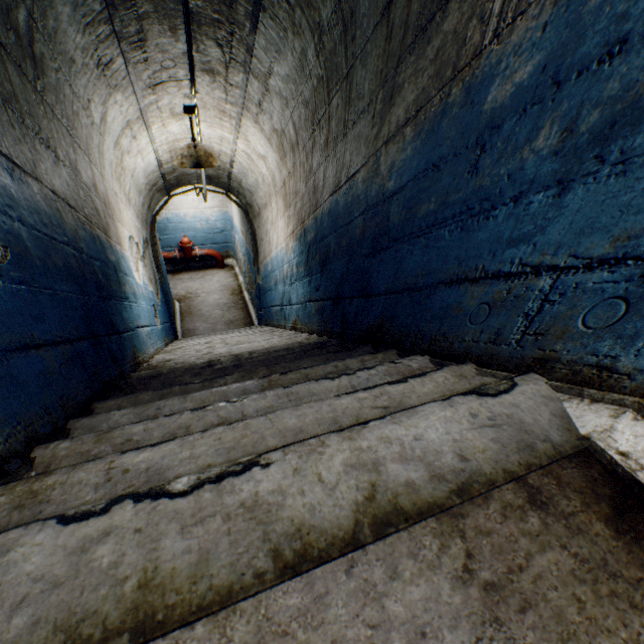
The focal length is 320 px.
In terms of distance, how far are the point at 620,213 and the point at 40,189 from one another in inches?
90.8

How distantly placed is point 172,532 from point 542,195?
1.35 m

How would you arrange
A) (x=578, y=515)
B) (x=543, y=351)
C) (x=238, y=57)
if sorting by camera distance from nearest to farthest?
1. (x=578, y=515)
2. (x=543, y=351)
3. (x=238, y=57)

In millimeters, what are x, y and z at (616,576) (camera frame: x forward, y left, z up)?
(682, -623, -538)

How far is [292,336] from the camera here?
3.67 metres

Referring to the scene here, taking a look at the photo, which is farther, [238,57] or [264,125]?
[264,125]

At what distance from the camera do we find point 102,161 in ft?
8.95

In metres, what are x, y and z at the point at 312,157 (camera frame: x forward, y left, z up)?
(2.70, 0.08, 1.38)

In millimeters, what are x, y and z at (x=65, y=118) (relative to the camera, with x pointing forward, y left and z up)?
(2039, 1622, 1290)

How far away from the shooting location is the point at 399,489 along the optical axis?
0.77 metres

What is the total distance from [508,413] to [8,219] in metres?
1.93

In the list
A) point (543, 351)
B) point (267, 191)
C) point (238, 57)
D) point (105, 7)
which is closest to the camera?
point (543, 351)

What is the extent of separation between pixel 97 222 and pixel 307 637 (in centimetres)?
281

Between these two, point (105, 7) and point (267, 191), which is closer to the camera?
point (105, 7)

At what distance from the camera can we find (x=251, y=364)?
2.28m

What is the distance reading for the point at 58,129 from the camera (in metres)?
1.94

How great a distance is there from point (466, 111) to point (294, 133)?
6.63ft

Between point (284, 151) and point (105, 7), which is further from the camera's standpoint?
point (284, 151)

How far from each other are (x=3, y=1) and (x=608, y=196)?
246cm

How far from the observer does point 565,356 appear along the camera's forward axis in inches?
40.7

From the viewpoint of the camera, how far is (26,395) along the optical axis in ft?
3.82

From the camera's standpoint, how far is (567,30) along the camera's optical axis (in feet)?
2.89

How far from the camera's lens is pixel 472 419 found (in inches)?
37.5
